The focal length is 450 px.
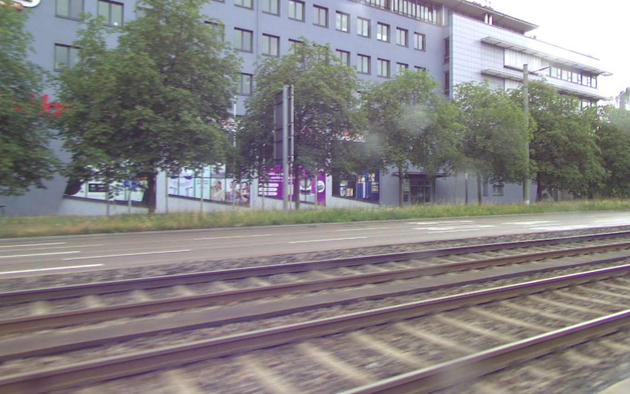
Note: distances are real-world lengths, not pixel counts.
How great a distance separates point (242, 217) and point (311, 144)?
7.24m

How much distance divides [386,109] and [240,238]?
1833 centimetres

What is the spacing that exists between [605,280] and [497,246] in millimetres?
3766

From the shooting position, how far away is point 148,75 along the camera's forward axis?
1882cm

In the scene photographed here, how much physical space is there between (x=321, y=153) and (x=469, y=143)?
12701 mm

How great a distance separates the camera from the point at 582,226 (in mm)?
15722

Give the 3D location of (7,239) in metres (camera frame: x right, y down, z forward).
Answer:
(-10.17, 1.37, 14.38)

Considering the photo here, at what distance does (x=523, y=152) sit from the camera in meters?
32.8

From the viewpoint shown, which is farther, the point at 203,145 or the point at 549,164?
the point at 549,164

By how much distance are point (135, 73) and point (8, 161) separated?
575 cm

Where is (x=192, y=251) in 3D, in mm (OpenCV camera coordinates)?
(-2769, 1178, 10022)

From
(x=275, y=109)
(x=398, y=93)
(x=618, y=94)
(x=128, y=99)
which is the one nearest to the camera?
(x=128, y=99)

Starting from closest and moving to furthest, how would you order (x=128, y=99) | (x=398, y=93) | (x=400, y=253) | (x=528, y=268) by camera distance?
1. (x=528, y=268)
2. (x=400, y=253)
3. (x=128, y=99)
4. (x=398, y=93)

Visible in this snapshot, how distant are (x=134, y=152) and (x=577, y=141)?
35166 mm

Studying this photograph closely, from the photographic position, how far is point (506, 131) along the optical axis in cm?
3324

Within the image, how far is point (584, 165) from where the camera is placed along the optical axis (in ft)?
127

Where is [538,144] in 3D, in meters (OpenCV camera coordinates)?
(18.37, -4.17, 38.41)

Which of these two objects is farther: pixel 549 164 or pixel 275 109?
pixel 549 164

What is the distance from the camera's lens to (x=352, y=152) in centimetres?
2858

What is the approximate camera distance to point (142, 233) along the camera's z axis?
15893 mm

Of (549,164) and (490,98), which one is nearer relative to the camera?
(490,98)

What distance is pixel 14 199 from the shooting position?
27508 mm

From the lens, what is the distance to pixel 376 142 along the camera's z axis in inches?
1113
